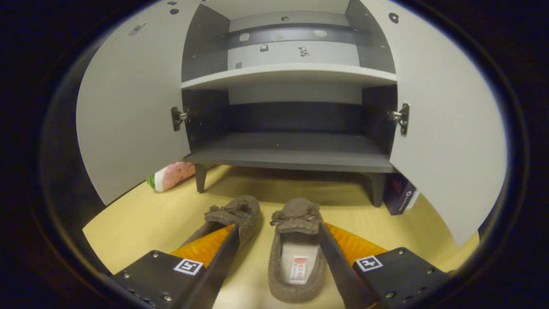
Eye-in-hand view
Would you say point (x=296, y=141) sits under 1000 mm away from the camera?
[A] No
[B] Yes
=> B
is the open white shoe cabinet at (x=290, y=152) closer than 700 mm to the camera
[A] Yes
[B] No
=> A
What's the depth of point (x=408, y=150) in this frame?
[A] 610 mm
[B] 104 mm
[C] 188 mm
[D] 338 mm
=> C
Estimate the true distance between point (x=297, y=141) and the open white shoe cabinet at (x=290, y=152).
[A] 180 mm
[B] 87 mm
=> B
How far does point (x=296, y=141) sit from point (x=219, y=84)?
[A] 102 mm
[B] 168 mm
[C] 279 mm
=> C
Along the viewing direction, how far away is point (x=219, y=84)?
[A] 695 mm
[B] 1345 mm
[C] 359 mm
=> C
